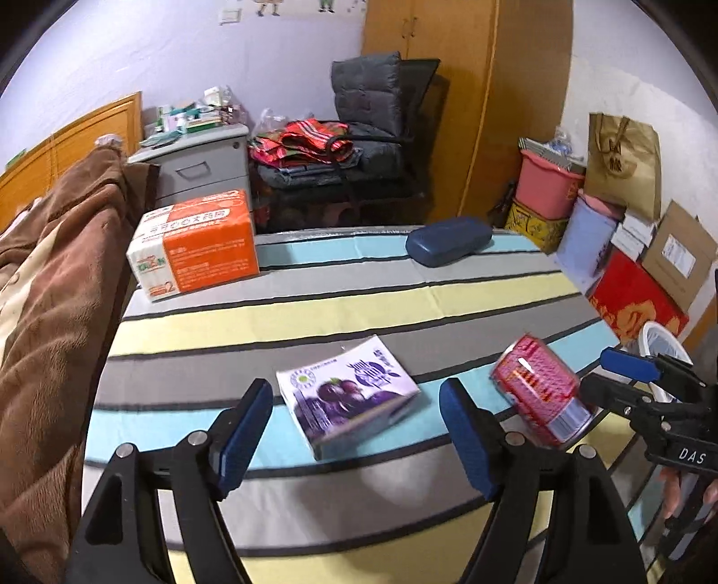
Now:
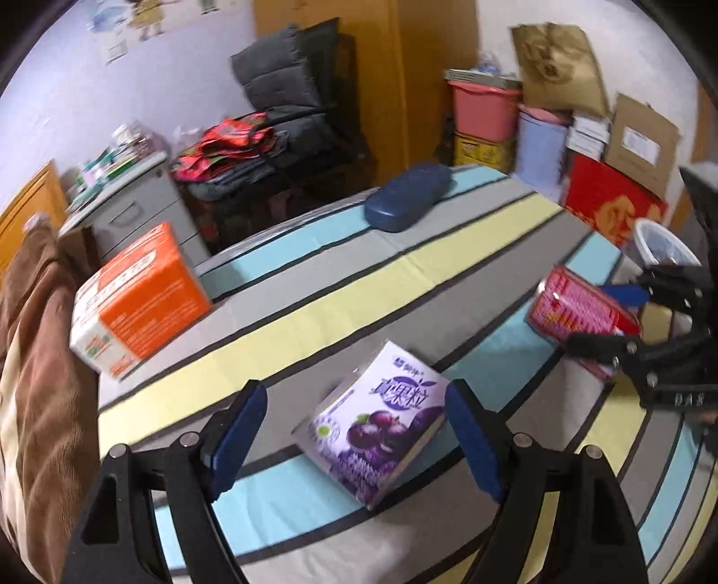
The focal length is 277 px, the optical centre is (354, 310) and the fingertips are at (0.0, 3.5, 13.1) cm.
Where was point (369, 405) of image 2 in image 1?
[343, 374]
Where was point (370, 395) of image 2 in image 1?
[347, 367]
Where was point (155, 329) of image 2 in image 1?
[205, 271]
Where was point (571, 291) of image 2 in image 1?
[538, 355]
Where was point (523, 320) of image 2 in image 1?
[489, 370]
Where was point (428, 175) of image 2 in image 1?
[471, 228]
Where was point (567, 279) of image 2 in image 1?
[538, 345]
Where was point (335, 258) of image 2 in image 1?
[371, 270]
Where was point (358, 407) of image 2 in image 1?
[335, 372]
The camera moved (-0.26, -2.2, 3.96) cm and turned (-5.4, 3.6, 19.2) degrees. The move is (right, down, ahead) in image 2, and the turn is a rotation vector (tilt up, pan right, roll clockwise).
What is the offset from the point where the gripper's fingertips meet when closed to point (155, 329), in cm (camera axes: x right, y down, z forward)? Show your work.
Same point in image 1: (205, 271)
Lens distortion: too large to triangulate
Depth by eye ≈ 17.9 cm
Right of the camera ≈ -15.8 cm
Down from the camera ≈ 1.5 cm
From the fingertips = (right, down, depth) − fingertips = (-15.8, 1.5, 17.9) − (0.0, 3.5, 13.1) = (-15.8, -2.0, 4.8) cm
Would the fingertips close on that exact spot? no
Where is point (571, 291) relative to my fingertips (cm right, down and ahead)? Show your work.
Same point in image 1: (538, 355)
Lens distortion: too large to triangulate
Depth by eye ≈ 13.0 cm
Right of the camera ≈ 13.2 cm
Down from the camera ≈ -1.1 cm
From the fingertips = (right, down, depth) − fingertips = (13.2, -1.1, 13.0) − (0.0, 3.5, 13.1) = (13.2, -4.6, -0.1) cm
Would the fingertips close on that exact spot? no
